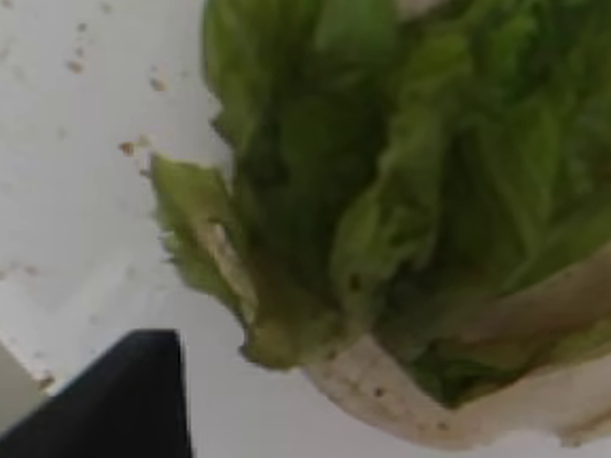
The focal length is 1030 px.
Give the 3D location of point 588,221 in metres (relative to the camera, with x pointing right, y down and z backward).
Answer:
(0.042, -0.001, -0.152)

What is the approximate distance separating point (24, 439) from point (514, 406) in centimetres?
10.8

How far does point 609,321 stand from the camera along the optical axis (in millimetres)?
165

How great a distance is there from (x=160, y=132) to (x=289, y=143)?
6.2 centimetres

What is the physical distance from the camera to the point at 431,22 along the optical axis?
0.507ft

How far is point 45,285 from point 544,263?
0.100 m

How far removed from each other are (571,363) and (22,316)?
0.355ft

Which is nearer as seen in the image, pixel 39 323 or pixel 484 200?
pixel 484 200

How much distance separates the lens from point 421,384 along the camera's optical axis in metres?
0.164

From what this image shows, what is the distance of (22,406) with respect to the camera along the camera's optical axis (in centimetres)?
21.7

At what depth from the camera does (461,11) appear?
151 millimetres

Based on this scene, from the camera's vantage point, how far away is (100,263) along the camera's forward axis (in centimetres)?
20.5

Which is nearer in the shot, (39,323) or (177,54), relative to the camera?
(177,54)

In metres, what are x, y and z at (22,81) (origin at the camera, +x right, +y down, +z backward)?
(-0.050, -0.027, -0.192)

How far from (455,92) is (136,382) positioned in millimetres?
53

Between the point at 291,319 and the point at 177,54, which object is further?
the point at 177,54

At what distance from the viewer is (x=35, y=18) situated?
0.186 metres

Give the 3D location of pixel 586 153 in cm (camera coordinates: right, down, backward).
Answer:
(4.0, -1.0, -14.3)

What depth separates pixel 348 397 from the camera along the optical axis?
189mm

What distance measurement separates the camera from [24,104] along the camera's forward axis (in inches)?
7.62

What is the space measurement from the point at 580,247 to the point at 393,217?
4.2 cm

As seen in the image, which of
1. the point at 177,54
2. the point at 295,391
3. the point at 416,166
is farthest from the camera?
the point at 295,391

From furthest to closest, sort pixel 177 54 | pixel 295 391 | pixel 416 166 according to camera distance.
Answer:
1. pixel 295 391
2. pixel 177 54
3. pixel 416 166
